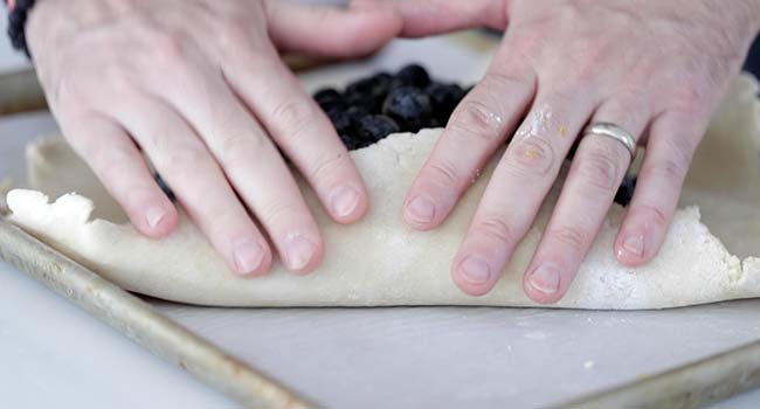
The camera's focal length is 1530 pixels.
Distance from the blueberry at (408, 108) to the ring on finger at (613, 134) (m)? Answer in JSON. Answer: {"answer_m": 0.090}
What's the length of the vector from point (281, 143) to point (50, 302) (m)? Answer in JSON. Answer: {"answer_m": 0.107}
what is distance of the blueberry at (408, 108) to the camera
(in m) Answer in JSON. Answer: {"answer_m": 0.634}
Can you tell how far the ring on finger at (613, 134) is from the camera (m)? Answer in JSON. Answer: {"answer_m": 0.593}
